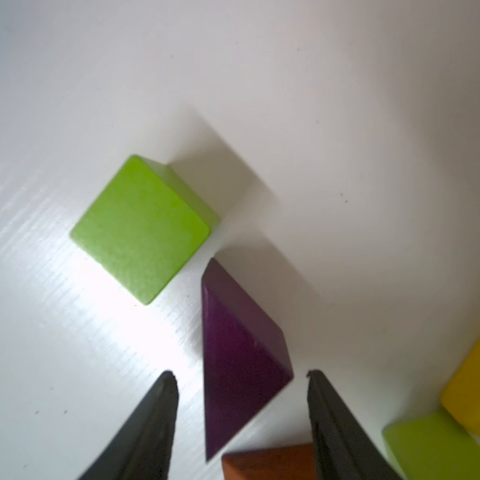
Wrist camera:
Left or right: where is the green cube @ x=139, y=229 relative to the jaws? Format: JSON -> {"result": "left"}
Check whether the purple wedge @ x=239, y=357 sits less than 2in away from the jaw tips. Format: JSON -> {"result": true}
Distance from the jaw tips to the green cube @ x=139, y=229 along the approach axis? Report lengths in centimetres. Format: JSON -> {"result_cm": 0.7}
